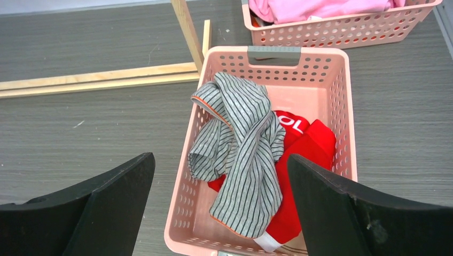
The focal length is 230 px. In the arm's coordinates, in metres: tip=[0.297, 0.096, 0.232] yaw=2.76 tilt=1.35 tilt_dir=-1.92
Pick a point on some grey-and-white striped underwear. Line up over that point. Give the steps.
Grey-and-white striped underwear: pixel (243, 155)
Going straight down, the gripper lands at: (239, 197)
Offset right in the image ≈ 0.009 m
Offset up in the image ≈ 0.042 m
Image right, in the arm's axes = (cos(yaw), sin(yaw)) = (cos(2.76), sin(2.76)) = (-0.928, 0.372)
Image up, in the arm's axes = (-sin(yaw), cos(yaw)) = (-0.372, -0.928)
Move = offset right · image right + offset up · image up = 0.009 · (-0.928, 0.372) + 0.042 · (-0.372, -0.928) = (-0.024, -0.036) m
Target = tip + move = (0.297, 0.096) + (-0.024, -0.036) = (0.273, 0.060) m
Distance to move = √((-0.024)² + (-0.036)²) = 0.043 m
Lined up to begin with (within 0.02 m)? 0.043 ≥ 0.02, so no
